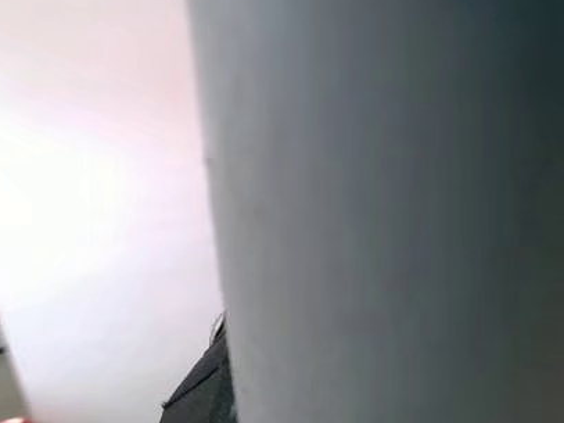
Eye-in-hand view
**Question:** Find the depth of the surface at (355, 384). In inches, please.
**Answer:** 2.0 inches

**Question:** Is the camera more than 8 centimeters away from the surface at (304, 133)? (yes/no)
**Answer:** No

